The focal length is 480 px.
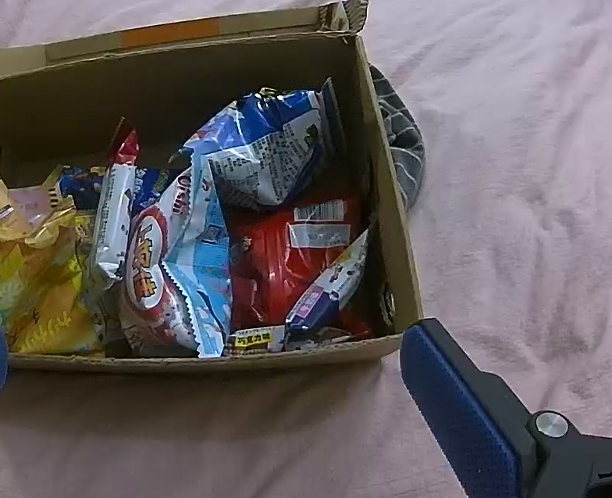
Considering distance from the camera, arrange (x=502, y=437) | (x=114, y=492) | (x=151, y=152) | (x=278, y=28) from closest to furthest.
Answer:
1. (x=502, y=437)
2. (x=114, y=492)
3. (x=151, y=152)
4. (x=278, y=28)

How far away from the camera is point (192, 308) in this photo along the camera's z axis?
0.23 m

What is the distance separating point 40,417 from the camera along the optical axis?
255mm

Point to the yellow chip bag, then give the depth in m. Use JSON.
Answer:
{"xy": [20, 281], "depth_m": 0.202}

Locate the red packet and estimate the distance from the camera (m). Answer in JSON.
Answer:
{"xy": [293, 262], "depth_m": 0.283}

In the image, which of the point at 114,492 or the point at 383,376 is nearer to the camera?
the point at 114,492

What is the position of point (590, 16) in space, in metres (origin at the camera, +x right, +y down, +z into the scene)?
(0.464, -0.326, 0.588)

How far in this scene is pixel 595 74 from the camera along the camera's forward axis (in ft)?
1.62

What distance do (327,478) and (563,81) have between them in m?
0.47

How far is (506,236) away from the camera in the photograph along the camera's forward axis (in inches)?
13.72

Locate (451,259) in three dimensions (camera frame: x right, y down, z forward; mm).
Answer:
(106, 9, 340)

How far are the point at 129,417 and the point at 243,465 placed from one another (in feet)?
0.24

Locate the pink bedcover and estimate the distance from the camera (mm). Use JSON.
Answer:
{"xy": [574, 152], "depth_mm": 398}

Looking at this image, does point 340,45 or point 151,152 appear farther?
point 151,152

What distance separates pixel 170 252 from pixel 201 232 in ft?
0.07

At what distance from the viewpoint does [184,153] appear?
0.26m

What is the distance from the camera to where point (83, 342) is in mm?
251

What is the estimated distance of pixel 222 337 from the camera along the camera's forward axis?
0.23 m

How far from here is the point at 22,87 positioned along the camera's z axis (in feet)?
0.88

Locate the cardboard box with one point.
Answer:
(391,349)

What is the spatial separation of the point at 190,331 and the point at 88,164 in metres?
0.20
